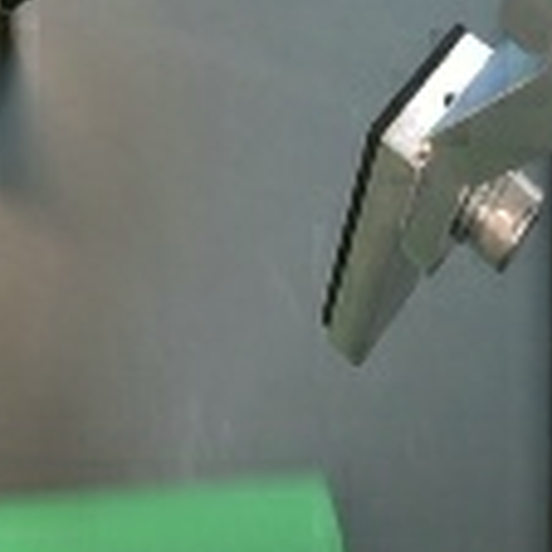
The surface at 383,481 sits 0.246m from the camera.
The scene depth at the surface at 510,505 is 0.253m.
In camera coordinates, the surface at 119,134 has a depth of 0.278m.
The actual distance between the surface at 119,134 and the surface at 544,510 is close to 0.171m.
The surface at 544,510 is at a depth of 0.255m.
From the viewpoint of this photo, the surface at 266,222 is 0.276m away.
The distance from the surface at 510,505 to the surface at 246,388 is 0.086m.
